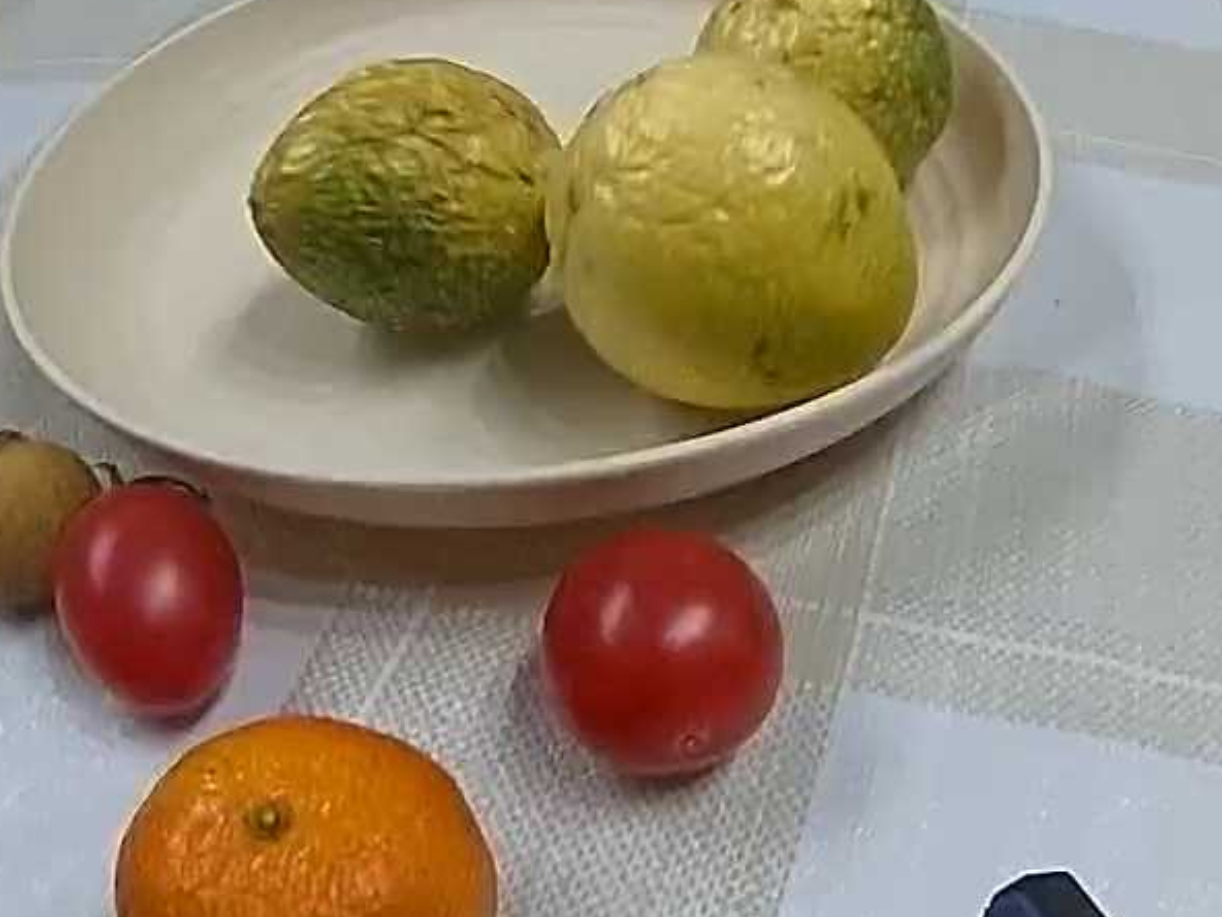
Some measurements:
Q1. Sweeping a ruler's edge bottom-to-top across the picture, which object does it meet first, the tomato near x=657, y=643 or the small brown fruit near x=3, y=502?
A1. The tomato.

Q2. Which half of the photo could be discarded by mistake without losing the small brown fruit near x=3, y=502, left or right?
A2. Right.

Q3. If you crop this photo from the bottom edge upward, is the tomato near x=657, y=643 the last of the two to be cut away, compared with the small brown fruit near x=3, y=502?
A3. No.

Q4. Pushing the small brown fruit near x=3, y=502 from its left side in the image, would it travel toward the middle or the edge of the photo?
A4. The middle.

